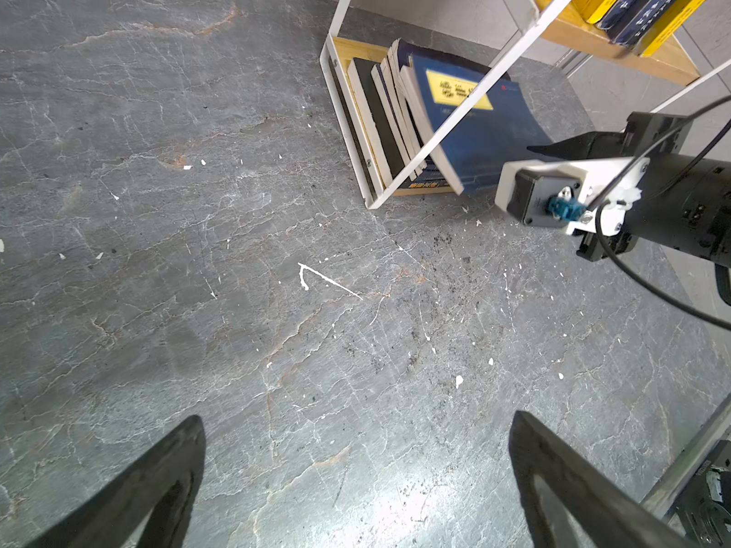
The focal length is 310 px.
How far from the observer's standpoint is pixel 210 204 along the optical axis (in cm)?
26.1

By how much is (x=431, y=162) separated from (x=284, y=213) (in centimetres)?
14.7

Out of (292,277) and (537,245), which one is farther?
(537,245)

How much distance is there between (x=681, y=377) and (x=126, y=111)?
0.81 m

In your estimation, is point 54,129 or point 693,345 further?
point 693,345

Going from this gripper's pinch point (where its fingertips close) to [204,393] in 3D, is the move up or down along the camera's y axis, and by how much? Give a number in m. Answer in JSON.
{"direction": "down", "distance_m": 0.031}

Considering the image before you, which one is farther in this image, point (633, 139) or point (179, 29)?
point (179, 29)

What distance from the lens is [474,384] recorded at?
326mm

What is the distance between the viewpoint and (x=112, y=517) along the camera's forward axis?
0.06 metres

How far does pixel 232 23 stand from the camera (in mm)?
338

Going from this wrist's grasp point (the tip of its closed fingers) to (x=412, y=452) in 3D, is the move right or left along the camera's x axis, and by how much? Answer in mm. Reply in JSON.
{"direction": "right", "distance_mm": 43}

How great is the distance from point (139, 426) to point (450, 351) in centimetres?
26.7

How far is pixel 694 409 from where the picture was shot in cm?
49.1

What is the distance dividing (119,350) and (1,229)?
109 millimetres

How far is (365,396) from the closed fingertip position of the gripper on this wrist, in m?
0.18

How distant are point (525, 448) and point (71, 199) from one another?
1.009 ft

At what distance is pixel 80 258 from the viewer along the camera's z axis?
0.21 meters

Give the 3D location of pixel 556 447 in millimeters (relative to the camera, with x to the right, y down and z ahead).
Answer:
(42, 35, 70)

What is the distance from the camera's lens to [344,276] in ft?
0.97

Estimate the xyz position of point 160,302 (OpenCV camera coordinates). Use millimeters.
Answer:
(-150, 19, 222)

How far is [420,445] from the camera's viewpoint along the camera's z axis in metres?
0.28

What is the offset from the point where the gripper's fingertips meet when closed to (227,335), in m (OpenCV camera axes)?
(-0.102, -0.004, 0.136)

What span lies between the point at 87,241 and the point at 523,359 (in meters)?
0.43

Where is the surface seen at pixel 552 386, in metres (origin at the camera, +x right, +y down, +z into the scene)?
(0.221, 0.123, 0.375)

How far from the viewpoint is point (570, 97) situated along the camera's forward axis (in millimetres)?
706

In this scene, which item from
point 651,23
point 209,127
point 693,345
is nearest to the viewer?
point 651,23

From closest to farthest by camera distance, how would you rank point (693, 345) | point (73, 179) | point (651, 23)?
point (651, 23), point (73, 179), point (693, 345)
